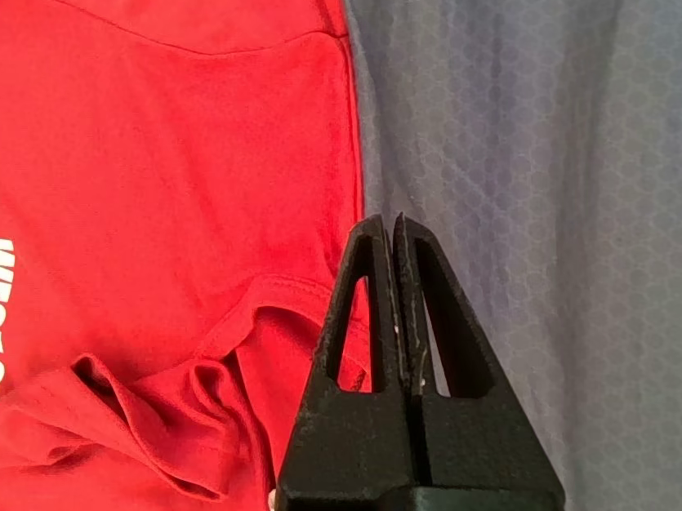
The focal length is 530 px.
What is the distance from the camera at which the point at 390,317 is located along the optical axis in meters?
0.098

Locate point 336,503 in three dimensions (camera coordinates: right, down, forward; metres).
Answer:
(-0.001, 0.032, 0.068)

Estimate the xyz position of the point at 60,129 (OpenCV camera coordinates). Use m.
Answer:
(-0.138, -0.062, 0.257)

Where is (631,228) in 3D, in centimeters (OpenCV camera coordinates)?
(11.2, -1.1, 20.1)

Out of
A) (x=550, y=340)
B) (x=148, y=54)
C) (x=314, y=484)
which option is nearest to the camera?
(x=314, y=484)

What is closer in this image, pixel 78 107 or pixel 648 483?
pixel 648 483

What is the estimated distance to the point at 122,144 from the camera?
0.247 meters

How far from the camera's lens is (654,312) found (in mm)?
198

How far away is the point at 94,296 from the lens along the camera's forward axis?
25.8cm

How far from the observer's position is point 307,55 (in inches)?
8.54

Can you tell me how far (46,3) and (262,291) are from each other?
17.9 cm

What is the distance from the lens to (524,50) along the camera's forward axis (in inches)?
7.65

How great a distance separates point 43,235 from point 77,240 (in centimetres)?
2.2

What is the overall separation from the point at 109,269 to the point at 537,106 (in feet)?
0.668

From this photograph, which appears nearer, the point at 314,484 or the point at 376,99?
the point at 314,484

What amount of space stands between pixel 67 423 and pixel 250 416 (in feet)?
0.282

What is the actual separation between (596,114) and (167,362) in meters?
0.213

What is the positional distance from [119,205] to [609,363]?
0.225 metres

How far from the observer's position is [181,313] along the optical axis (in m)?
0.243

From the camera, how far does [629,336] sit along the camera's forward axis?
0.660ft

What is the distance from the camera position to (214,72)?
9.04 inches

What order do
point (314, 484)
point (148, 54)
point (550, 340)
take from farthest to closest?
1. point (148, 54)
2. point (550, 340)
3. point (314, 484)
